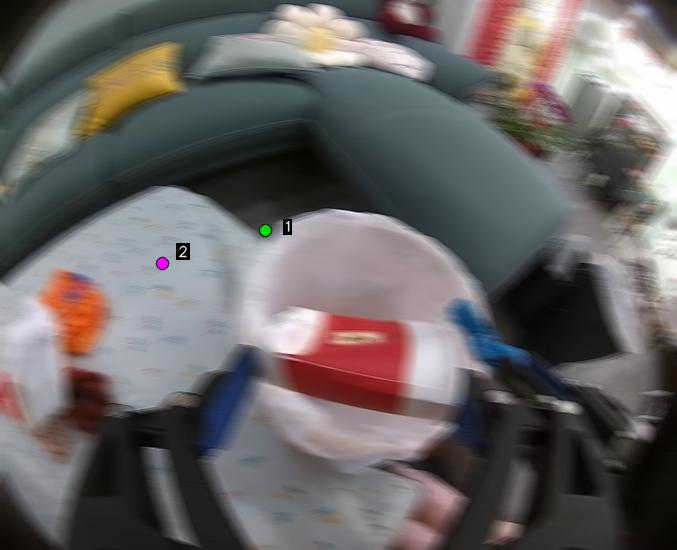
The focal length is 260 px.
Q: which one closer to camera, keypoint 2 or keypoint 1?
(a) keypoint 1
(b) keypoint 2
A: b
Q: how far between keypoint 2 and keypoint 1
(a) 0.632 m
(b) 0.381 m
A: a
